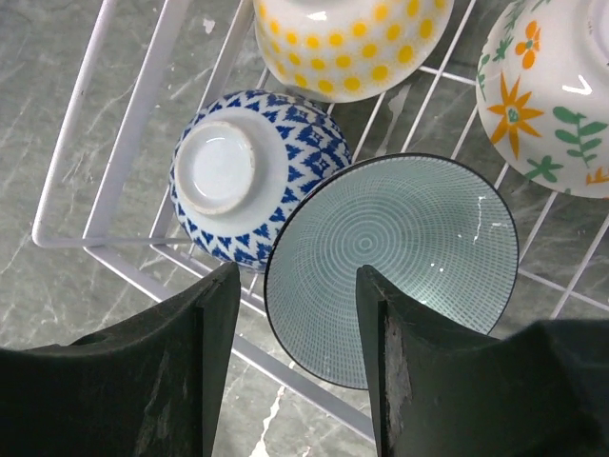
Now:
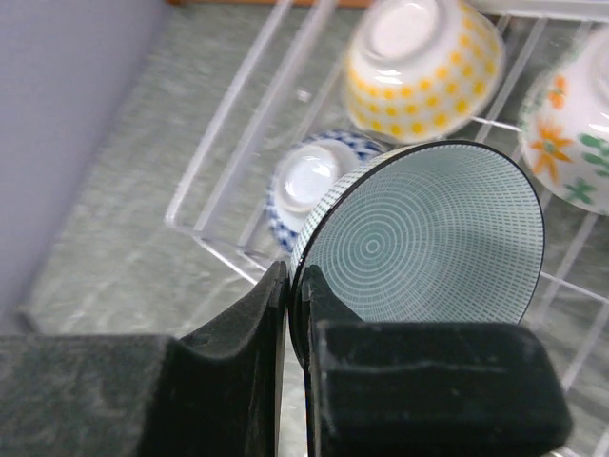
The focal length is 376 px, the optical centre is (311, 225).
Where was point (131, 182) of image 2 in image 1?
[2, 144]
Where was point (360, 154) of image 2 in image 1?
[280, 129]
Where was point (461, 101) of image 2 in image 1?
[405, 48]
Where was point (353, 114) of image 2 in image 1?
[270, 62]
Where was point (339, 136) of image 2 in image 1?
[252, 102]
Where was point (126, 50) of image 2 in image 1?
out of view
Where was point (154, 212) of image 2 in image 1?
[41, 184]
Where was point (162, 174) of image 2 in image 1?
[40, 134]
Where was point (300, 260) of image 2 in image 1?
moved
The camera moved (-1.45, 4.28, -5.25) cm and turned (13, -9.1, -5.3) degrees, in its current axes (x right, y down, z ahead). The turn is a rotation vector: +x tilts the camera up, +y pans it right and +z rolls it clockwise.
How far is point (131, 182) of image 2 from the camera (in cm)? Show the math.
Same point in image 1: (2, 144)
Lens distortion: small
Corrected for the turn = (2, 144) rotated by (-13, 9.1, 5.3) degrees = (102, 212)
Shift in y = 212 - 182 = 30 px
Pixels from centre = 212 - 225 = -13 px
Depth = (focal length * move down - pixels from centre * move ahead) / shift = (376 * 4.28 - (-13) * (-5.25)) / 30 = (1609.28 - 68.25) / 30 = 1541.03 / 30 = 51.4 cm
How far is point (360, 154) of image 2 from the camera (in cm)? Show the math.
Same point in image 1: (280, 129)
Lens distortion: small
Corrected for the turn = (280, 129) rotated by (-13, 9.1, 5.3) degrees = (345, 217)
Shift in y = 217 - 154 = 63 px
Pixels from centre = 217 - 225 = -8 px
Depth = (focal length * move down - pixels from centre * move ahead) / shift = (376 * 4.28 - (-8) * (-5.25)) / 63 = (1609.28 - 42) / 63 = 1567.28 / 63 = 24.9 cm
